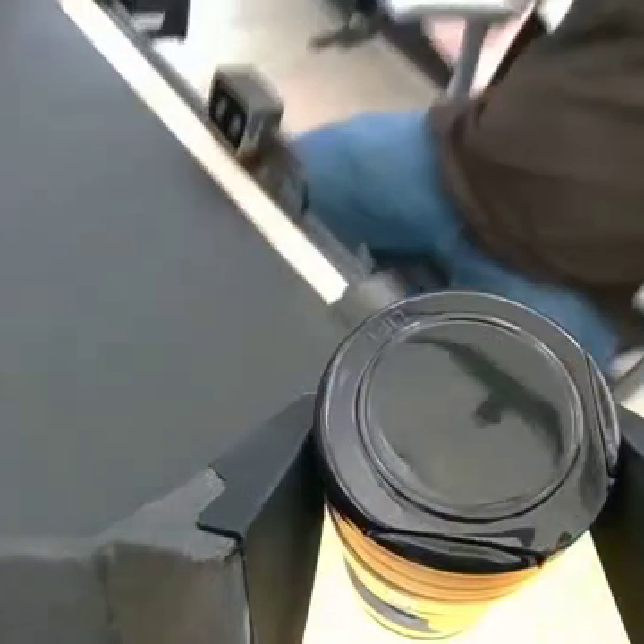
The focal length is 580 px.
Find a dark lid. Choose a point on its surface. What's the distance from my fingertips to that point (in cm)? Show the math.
Where the fingertips would meet: at (450, 429), depth ≈ 11.0 cm
Dark lid: at (469, 435), depth ≈ 8.2 cm
Ahead = object depth − fingertip depth = 8.2 − 11.0 = -2.8 cm
Right of the fingertips ≈ 0.0 cm
Down from the fingertips ≈ -0.4 cm
Straight-line distance = √(ahead² + right² + down²) = √((-2.8)² + 0.0² + (-0.4)²) = 2.8 cm
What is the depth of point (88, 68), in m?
0.417
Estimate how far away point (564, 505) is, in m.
0.078
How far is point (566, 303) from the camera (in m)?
0.732
